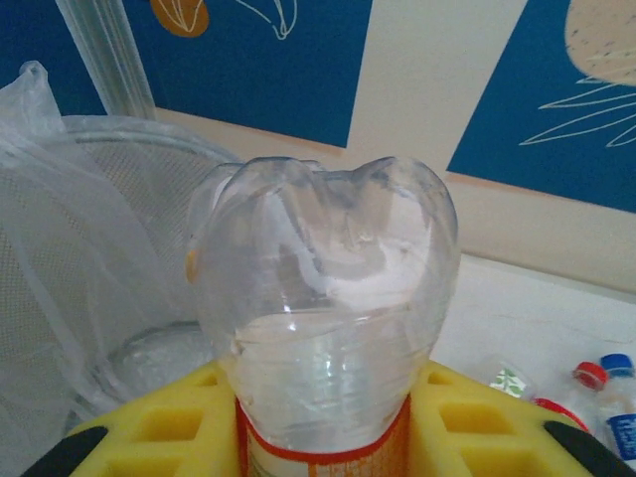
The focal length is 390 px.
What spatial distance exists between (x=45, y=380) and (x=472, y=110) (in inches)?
20.51

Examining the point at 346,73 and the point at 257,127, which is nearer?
the point at 346,73

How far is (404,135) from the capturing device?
443 millimetres

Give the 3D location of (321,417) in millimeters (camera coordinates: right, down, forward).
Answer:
(1, 31, 67)

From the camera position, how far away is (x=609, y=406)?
43.3 cm

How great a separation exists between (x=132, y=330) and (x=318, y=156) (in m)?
0.30

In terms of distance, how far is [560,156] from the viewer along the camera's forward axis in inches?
16.39

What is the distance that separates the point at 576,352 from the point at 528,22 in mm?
393

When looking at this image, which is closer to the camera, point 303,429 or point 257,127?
point 303,429

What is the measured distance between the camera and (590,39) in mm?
322

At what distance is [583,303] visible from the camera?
0.53 m

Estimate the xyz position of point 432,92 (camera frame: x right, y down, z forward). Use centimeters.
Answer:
(11.6, -14.7, 39.4)

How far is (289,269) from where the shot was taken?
79mm

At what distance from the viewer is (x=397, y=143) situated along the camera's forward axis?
17.88 inches

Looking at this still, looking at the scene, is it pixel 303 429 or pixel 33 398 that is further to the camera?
pixel 33 398

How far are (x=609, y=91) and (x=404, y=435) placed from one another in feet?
1.34

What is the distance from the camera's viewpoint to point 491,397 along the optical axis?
7.2 centimetres
